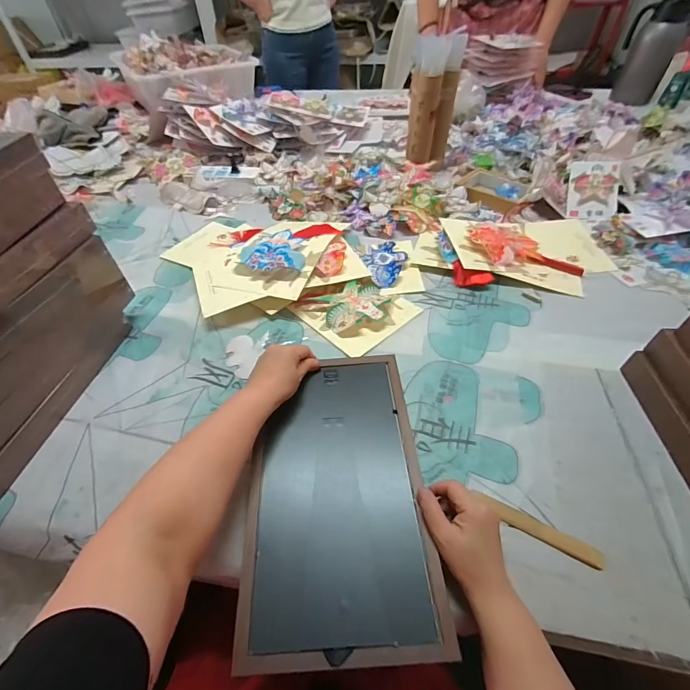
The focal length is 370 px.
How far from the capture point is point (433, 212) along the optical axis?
879mm

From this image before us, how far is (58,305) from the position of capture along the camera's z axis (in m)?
0.506

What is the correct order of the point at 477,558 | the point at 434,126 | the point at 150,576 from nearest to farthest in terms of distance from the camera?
the point at 150,576 < the point at 477,558 < the point at 434,126

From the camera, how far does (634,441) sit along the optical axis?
500mm

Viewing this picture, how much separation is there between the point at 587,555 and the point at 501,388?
0.754 feet

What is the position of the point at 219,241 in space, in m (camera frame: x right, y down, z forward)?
(-0.297, -0.243, 0.856)

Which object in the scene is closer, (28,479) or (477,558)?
(477,558)

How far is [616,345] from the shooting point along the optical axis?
0.612 meters

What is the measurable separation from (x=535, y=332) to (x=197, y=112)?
1080mm

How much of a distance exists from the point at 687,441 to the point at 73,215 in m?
0.860

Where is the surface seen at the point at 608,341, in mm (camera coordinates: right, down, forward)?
(433, -4, 622)

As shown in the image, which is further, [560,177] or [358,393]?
[560,177]

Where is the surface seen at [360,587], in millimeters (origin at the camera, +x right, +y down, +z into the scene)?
(14, 239, 357)

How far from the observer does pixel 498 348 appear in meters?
0.622

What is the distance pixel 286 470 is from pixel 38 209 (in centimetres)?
47.8

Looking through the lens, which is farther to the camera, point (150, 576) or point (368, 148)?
point (368, 148)

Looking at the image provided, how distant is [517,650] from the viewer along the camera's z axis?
313 mm

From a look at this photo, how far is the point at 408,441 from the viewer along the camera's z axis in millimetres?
455

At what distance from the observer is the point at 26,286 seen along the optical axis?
462 millimetres

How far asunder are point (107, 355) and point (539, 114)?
139.3 centimetres

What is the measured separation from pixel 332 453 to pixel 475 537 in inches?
7.05

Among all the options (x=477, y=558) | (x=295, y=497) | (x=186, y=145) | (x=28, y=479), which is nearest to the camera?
(x=477, y=558)

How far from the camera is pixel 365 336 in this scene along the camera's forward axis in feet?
2.094
